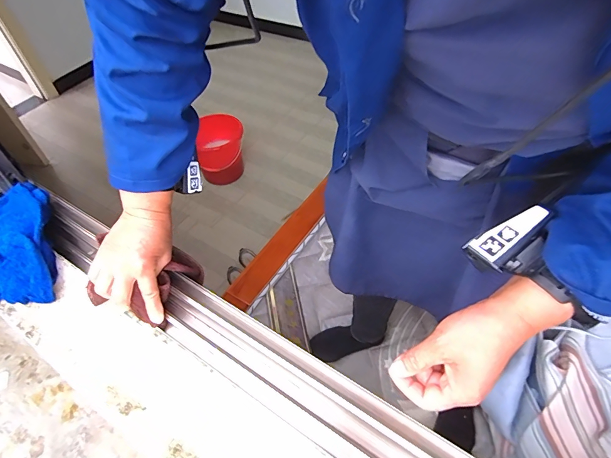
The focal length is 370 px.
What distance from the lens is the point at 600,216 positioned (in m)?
0.277

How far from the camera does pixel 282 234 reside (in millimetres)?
1178

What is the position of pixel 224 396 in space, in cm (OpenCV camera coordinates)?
(-8.7, 17.8, 37.9)

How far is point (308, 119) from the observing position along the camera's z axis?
2311 mm

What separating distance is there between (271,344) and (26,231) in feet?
1.194

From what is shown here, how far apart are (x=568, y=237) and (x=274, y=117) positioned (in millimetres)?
2080

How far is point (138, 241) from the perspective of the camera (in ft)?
1.311

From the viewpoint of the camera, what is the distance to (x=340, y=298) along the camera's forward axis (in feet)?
3.480

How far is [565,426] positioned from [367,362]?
430mm

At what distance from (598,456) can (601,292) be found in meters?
0.520

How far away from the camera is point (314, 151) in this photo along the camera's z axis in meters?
2.234

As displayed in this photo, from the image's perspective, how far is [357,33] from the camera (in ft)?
0.698

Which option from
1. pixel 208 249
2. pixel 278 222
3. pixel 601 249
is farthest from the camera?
pixel 278 222

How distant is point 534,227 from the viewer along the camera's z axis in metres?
0.319

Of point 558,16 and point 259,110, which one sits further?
point 259,110

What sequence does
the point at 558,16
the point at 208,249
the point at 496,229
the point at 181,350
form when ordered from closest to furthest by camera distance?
1. the point at 558,16
2. the point at 496,229
3. the point at 181,350
4. the point at 208,249

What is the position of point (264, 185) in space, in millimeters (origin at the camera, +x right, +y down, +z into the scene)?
(-237, -242, 2075)

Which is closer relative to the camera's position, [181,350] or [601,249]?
[601,249]

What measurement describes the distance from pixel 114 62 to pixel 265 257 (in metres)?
0.830

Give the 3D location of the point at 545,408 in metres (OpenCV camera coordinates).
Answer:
(0.391, 0.295, 0.619)

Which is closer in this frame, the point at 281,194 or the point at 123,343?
the point at 123,343

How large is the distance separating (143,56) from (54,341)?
0.351 metres

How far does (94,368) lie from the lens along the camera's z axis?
0.408 metres
